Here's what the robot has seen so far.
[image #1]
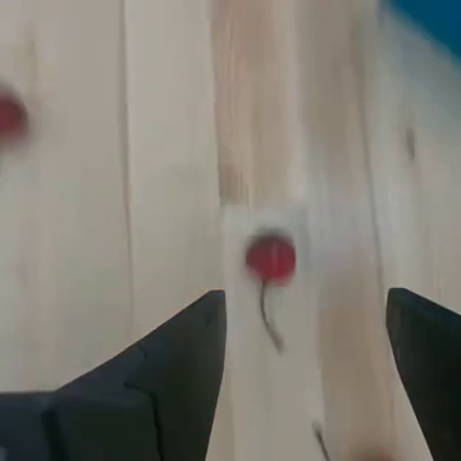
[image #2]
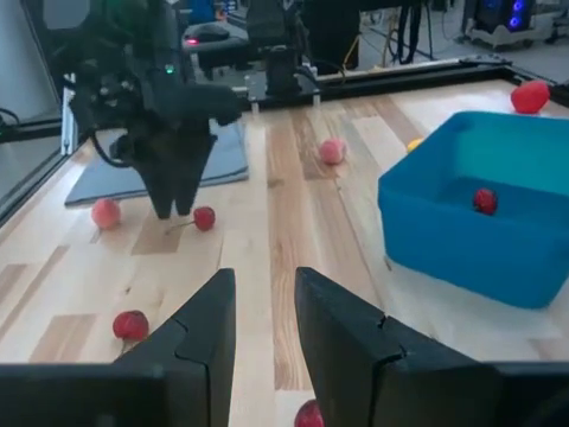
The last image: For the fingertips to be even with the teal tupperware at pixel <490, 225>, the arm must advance five inches.
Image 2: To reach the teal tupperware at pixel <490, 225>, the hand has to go right.
